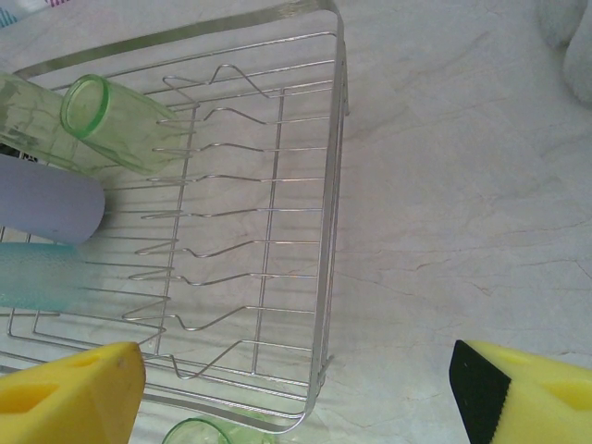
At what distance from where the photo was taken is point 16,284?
0.359m

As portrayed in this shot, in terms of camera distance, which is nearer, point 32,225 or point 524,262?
point 524,262

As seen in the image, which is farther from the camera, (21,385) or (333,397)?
(333,397)

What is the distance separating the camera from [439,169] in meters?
0.319

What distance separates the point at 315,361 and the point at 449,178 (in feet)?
0.650

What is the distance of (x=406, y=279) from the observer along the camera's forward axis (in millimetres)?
309

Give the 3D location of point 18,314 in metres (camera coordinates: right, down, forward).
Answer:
(-0.362, 0.122, 0.478)

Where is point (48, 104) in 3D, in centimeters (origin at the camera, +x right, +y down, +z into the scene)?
(-25.2, -12.4, 37.3)

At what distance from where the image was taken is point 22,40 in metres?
0.638

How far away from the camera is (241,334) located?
355 millimetres

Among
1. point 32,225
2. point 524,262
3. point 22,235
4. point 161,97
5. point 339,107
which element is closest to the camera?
point 339,107

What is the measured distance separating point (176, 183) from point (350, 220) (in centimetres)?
21.3

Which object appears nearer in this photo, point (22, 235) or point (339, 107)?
point (339, 107)

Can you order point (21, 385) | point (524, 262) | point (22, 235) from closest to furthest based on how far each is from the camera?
point (21, 385), point (524, 262), point (22, 235)

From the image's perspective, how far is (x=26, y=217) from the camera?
364mm

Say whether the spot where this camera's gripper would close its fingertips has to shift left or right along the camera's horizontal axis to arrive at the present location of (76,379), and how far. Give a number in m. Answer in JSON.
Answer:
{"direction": "left", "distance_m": 0.043}

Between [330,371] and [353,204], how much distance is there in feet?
0.494

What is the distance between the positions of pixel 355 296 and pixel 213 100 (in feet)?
0.932

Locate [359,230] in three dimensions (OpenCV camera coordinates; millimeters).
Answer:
(62, 7, 334)

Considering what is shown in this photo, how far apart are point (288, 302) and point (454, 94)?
0.245 m

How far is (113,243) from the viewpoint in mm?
446

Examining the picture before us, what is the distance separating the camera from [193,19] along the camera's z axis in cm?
48.3

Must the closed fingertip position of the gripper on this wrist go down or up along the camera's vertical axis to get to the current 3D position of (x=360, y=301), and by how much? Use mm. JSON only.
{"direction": "down", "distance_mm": 33}

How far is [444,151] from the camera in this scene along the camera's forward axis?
321mm

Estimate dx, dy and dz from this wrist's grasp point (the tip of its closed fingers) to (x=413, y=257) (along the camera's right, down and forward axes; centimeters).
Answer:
(10.3, -0.6, 21.8)

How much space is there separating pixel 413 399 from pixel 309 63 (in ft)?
1.123

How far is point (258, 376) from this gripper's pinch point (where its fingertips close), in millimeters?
269
